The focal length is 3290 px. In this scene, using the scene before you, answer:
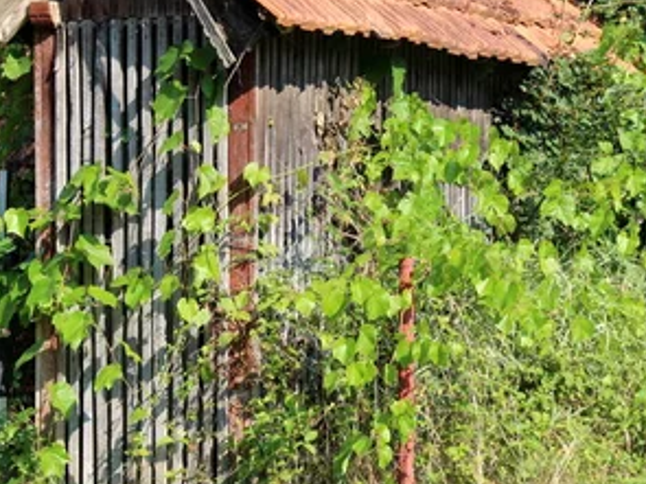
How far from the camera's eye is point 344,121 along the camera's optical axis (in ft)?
55.3

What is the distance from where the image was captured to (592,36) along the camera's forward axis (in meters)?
21.5

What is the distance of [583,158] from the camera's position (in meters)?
19.6

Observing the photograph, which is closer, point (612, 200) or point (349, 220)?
point (349, 220)

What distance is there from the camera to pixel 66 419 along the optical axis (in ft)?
54.5

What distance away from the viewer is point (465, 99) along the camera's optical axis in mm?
19497

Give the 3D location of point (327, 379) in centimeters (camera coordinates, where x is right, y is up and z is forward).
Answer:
(2, -62, 1474)

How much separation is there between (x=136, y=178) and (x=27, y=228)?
2.29 ft

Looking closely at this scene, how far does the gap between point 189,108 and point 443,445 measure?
2109mm

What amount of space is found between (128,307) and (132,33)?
1372 mm

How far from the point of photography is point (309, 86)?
54.5 feet

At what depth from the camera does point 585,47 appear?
2076 centimetres

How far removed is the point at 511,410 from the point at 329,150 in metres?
1.79

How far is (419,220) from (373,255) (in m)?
0.30

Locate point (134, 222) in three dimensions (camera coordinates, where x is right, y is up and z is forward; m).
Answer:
(-0.94, 0.10, 16.33)

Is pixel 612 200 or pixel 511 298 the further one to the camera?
pixel 612 200

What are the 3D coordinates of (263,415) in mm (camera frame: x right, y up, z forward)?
(-276, -808, 15364)

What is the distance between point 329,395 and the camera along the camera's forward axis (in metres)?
15.6

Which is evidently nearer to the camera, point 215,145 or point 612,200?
point 215,145

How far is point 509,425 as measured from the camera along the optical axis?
15.6 metres

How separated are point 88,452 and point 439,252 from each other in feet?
8.46
